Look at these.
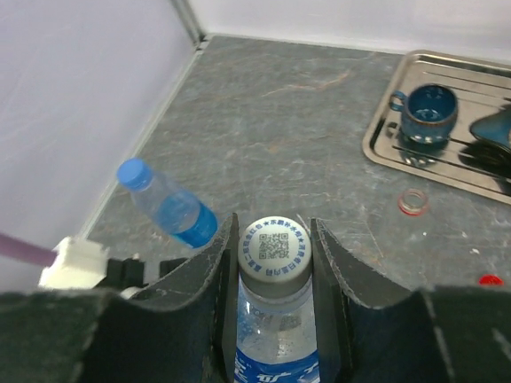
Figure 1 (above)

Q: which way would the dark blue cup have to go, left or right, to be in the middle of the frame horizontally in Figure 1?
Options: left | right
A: left
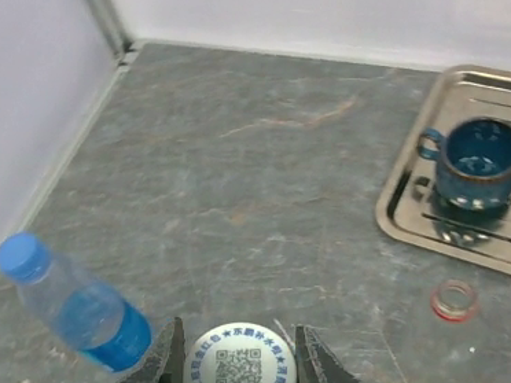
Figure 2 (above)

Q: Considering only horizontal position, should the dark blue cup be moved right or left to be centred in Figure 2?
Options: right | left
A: left
